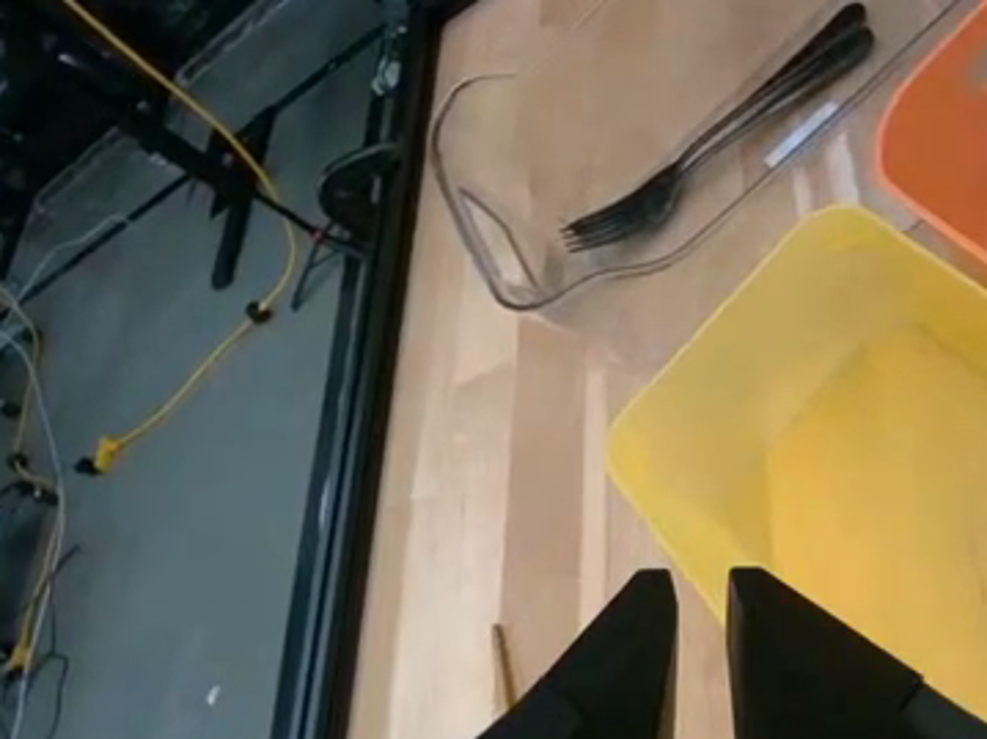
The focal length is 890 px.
How far to the left or right of where the gripper is pointing is the thin black utensil at (839, 45), in cm?
9.6 cm to the right
How far to the left or right of where the gripper is pointing is the yellow tray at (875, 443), in cm?
8.8 cm to the right
Quick one: depth of the thin black utensil at (839, 45), in cm?
41.9 cm
How far does the camera sit from the yellow tray, in cm?
33.8 cm
in gripper frame, up/down to the thin black utensil at (839, 45), in cm?
9.2 cm up
